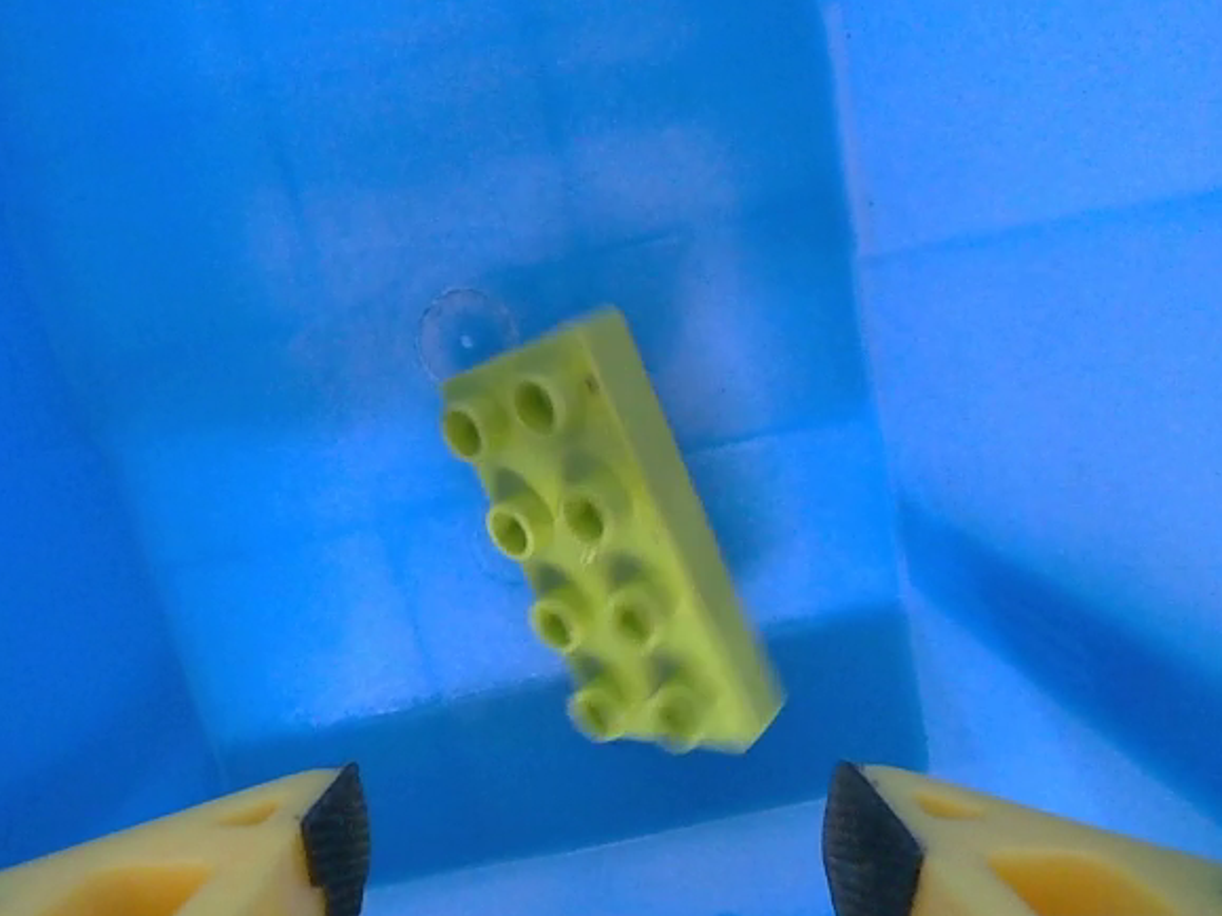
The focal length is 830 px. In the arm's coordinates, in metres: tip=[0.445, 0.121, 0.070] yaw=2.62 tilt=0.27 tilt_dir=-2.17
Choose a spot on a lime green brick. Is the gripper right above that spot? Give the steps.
Lime green brick: pixel (608, 528)
Where the gripper would land: (588, 687)
Error right in the picture ~ 0.003 m
Error up in the picture ~ 0.026 m
Picture right, in the arm's axes = (cos(yaw), sin(yaw)) = (cos(2.62), sin(2.62)) = (-0.867, 0.498)
Picture up, in the arm's axes = (-sin(yaw), cos(yaw)) = (-0.498, -0.867)
Move = error right * picture right + error up * picture up = 0.003 * (-0.867, 0.498) + 0.026 * (-0.498, -0.867) = (-0.016, -0.021) m
Goal = tip + move = (0.445, 0.121) + (-0.016, -0.021) = (0.429, 0.100) m
Distance to move = sqrt((-0.016)**2 + (-0.021)**2) = 0.026 m
Lined up (within 0.02 m)? 0.026 >= 0.02, so no
